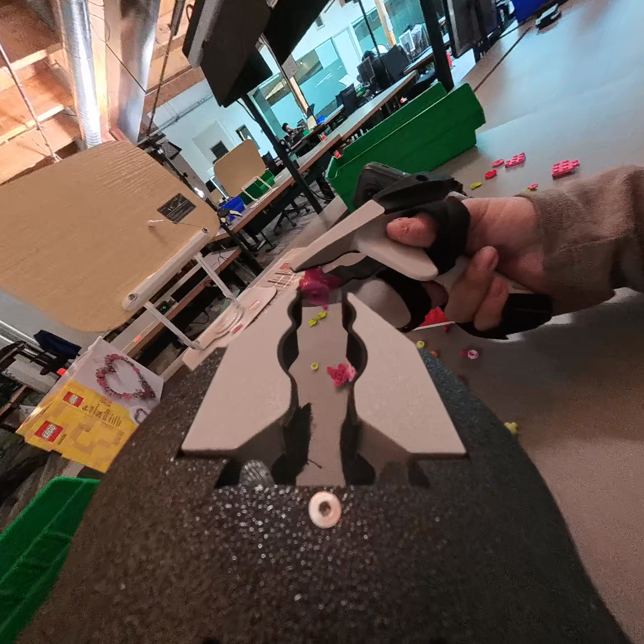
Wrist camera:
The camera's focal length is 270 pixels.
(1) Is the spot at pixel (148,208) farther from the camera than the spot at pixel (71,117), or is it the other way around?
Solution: The spot at pixel (71,117).
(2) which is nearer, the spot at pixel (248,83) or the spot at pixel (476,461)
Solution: The spot at pixel (476,461).
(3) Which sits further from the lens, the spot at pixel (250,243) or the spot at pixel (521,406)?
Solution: The spot at pixel (250,243).
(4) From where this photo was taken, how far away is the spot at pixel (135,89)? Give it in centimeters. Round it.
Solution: Around 366 centimetres.
